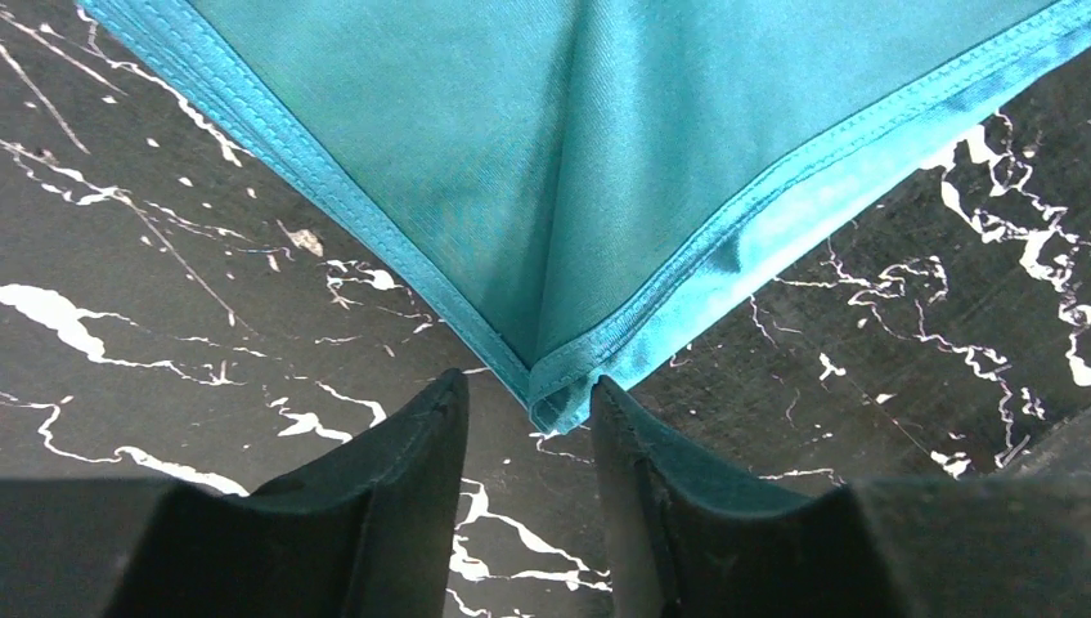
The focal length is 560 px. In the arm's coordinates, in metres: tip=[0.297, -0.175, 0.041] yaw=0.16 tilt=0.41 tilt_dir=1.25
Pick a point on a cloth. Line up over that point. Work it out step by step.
Cloth: pixel (584, 157)
Going straight down, the gripper lands at: (526, 380)
Offset right in the picture ~ 0.015 m
Offset up in the picture ~ 0.056 m
Picture right, in the arm's axes = (cos(yaw), sin(yaw)) = (cos(0.16), sin(0.16)) = (0.987, 0.159)
Picture up, in the arm's axes = (-sin(yaw), cos(yaw)) = (-0.159, 0.987)
Move = offset right * picture right + offset up * picture up = 0.015 * (0.987, 0.159) + 0.056 * (-0.159, 0.987) = (0.006, 0.058) m
New position = tip + move = (0.297, -0.175) + (0.006, 0.058) = (0.303, -0.117) m
Distance to move = sqrt(0.006**2 + 0.058**2) = 0.058 m
Lined up to begin with (within 0.02 m)? 0.058 >= 0.02, so no
